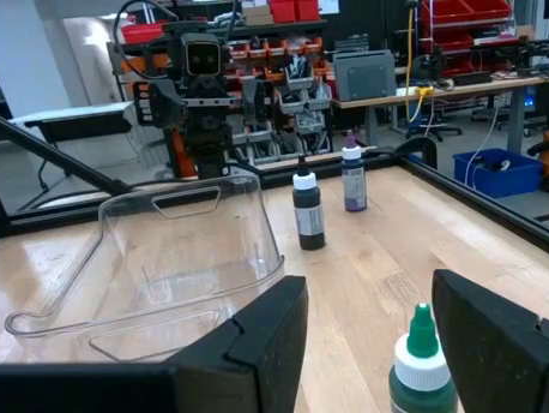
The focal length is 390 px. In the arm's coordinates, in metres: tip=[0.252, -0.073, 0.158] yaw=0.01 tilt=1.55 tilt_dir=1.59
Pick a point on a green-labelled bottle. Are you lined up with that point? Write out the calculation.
Green-labelled bottle: at (423, 391)
Going straight down, the gripper lands: below the image
Offset right in the image: about 0.022 m
Offset up in the image: about 0.038 m
Image right, in the arm's axes = (cos(yaw), sin(yaw)) = (cos(0.01), sin(0.01)) = (1.000, 0.010)
Image up, in the arm's axes = (-sin(yaw), cos(yaw)) = (-0.010, 1.000)
Move = offset right * image right + offset up * image up = 0.022 * (1.000, 0.010) + 0.038 * (-0.010, 1.000) = (0.022, 0.038) m
Goal = tip + move = (0.252, -0.073) + (0.022, 0.038) = (0.274, -0.035) m
Length of the move = sqrt(0.022^2 + 0.038^2) = 0.044 m
Lined up (within 0.02 m)? 0.044 >= 0.02, so no
